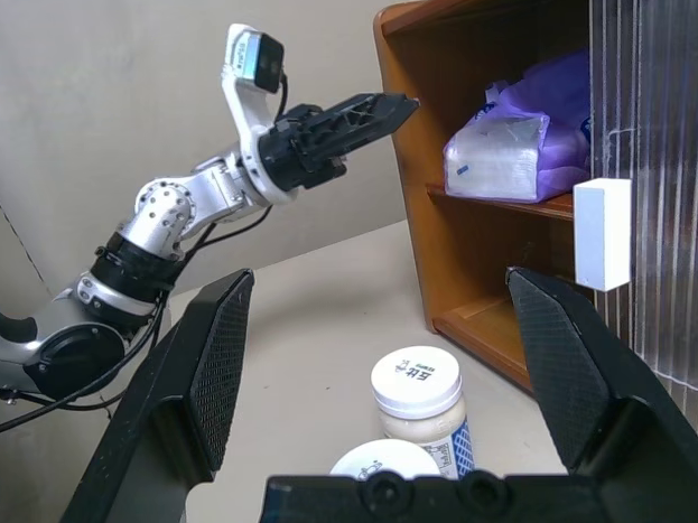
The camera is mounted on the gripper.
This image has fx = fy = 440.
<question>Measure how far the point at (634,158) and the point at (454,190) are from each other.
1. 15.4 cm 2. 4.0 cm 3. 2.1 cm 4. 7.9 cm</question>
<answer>1</answer>
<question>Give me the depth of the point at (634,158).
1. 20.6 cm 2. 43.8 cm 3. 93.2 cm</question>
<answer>1</answer>
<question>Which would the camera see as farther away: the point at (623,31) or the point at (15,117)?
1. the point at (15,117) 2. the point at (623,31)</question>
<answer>1</answer>
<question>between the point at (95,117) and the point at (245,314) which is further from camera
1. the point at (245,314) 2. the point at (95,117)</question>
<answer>2</answer>
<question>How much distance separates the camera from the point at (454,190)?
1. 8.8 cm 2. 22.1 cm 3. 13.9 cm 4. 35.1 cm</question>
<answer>4</answer>
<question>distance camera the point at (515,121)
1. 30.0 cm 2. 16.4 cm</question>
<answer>1</answer>
